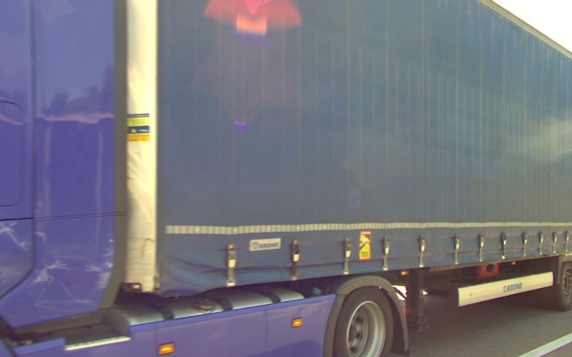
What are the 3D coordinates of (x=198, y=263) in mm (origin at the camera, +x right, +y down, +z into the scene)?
(-573, 536, 3302)

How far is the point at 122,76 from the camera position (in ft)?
9.87

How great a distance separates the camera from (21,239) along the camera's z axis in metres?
2.51

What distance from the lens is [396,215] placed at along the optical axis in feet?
16.4

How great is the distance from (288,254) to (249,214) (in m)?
0.48

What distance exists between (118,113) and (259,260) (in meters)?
1.41

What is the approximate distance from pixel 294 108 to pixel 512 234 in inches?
166

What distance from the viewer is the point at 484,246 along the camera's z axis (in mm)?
6357

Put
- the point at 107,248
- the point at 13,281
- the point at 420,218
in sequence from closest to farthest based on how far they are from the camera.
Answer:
1. the point at 13,281
2. the point at 107,248
3. the point at 420,218

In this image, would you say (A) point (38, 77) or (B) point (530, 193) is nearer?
(A) point (38, 77)

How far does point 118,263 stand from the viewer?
2897 millimetres

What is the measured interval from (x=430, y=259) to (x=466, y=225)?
2.85 ft

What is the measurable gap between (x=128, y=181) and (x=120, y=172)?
0.07 m

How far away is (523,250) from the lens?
284 inches

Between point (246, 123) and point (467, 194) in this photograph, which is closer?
point (246, 123)

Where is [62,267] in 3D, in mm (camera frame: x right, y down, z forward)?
(-1206, 459, 2649)

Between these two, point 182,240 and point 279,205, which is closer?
point 182,240

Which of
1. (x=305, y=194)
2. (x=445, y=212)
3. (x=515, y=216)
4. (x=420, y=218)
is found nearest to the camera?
(x=305, y=194)

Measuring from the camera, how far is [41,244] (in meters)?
2.58

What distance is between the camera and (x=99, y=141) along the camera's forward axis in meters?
2.88

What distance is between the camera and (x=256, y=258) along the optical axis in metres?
3.66

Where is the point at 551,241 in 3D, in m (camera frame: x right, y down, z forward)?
(3.82, 0.90, 7.94)

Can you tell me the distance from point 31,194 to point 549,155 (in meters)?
7.41
